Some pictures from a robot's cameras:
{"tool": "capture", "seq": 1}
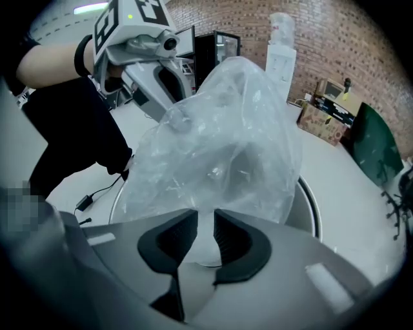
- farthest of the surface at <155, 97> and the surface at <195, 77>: the surface at <195, 77>
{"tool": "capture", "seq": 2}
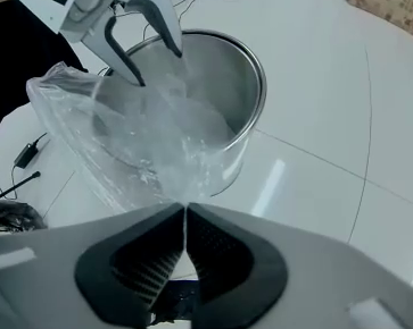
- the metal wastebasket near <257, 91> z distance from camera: 196 mm
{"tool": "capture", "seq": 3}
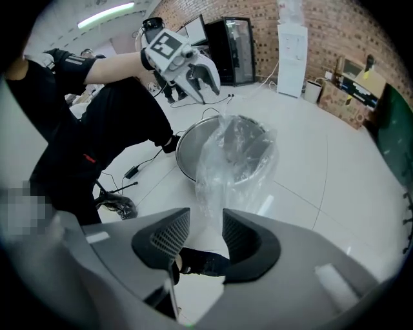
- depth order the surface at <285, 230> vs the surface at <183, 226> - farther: the surface at <183, 226>
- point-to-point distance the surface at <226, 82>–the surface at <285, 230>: 1931 mm
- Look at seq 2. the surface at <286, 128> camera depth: 485 mm
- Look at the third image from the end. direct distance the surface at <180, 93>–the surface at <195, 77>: 1716 mm
